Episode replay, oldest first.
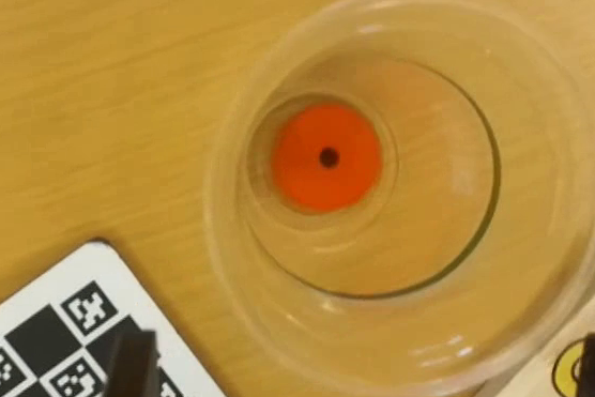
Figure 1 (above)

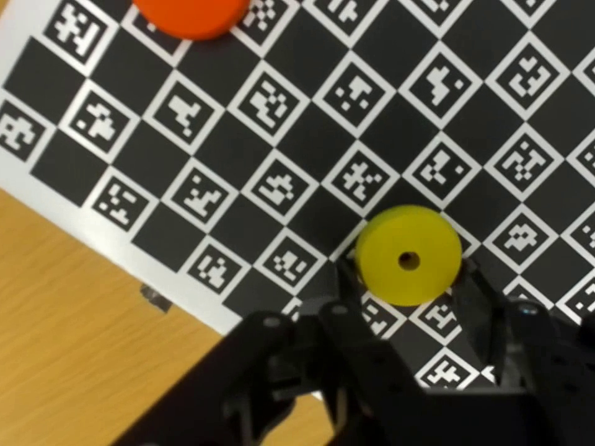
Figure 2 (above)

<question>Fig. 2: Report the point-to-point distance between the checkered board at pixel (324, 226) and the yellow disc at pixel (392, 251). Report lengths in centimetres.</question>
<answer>2.6</answer>
